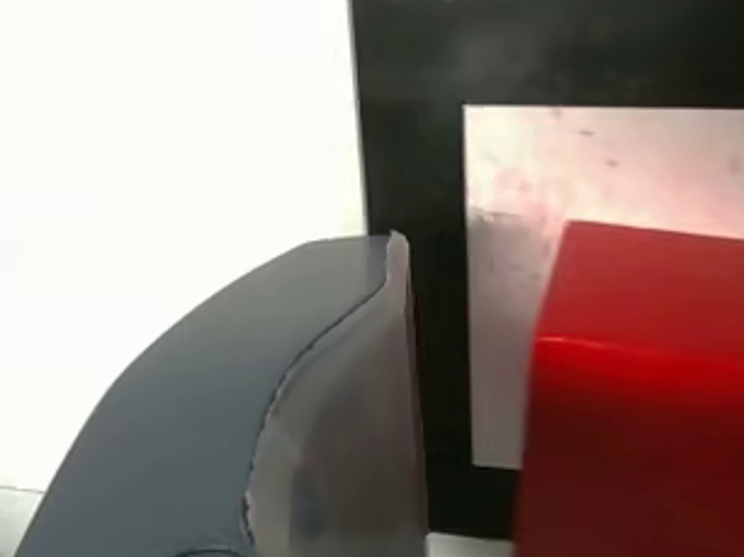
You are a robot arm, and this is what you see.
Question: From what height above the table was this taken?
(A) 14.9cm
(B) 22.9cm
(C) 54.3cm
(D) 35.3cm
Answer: A

